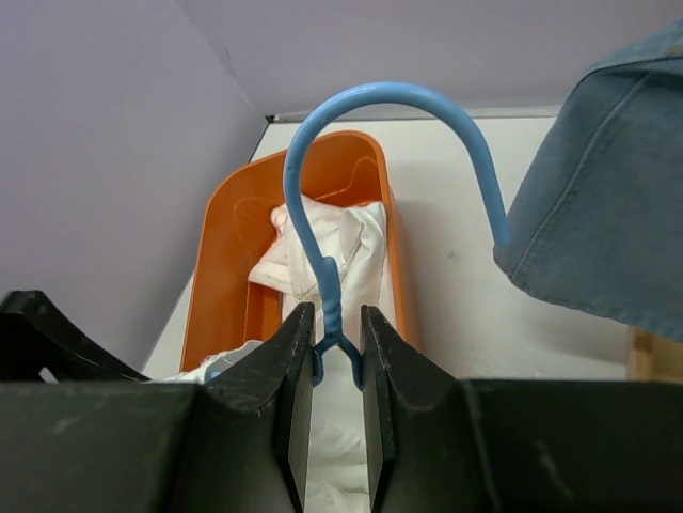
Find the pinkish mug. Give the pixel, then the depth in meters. pinkish mug not visible
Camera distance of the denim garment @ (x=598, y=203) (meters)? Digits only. 0.279
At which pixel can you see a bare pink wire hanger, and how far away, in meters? not in the image
